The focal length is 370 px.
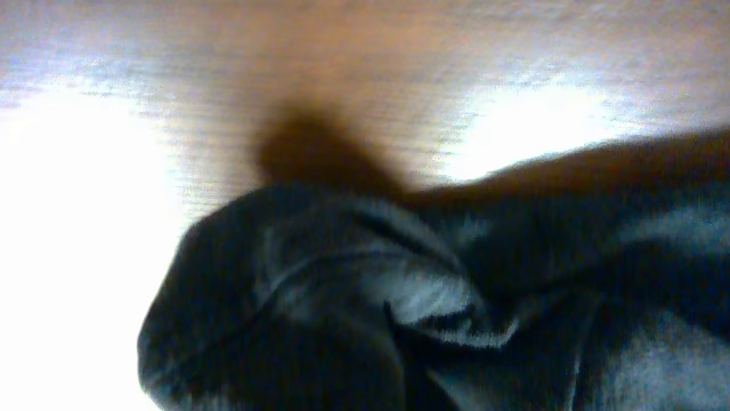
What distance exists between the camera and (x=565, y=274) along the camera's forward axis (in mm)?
104

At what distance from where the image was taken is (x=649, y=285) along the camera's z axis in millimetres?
104

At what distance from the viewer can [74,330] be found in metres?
0.116

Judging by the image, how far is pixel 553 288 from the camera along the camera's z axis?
0.106 m

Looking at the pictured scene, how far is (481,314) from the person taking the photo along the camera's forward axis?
10.5cm

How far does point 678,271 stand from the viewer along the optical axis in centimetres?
10.2

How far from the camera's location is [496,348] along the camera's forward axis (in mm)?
104

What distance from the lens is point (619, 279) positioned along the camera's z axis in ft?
0.342

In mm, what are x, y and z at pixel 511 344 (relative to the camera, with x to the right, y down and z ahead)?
(41, 39, 104)

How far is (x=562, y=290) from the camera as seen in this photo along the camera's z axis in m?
0.106

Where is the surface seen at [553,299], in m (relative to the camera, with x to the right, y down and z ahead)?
(0.054, 0.027, 0.106)
